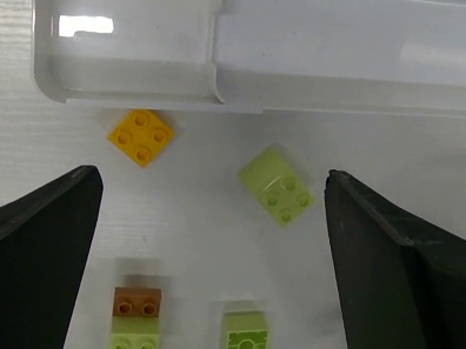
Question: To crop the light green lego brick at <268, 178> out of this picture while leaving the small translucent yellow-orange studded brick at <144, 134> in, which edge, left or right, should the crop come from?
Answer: right

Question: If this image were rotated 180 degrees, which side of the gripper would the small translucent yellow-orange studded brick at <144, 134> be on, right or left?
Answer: right

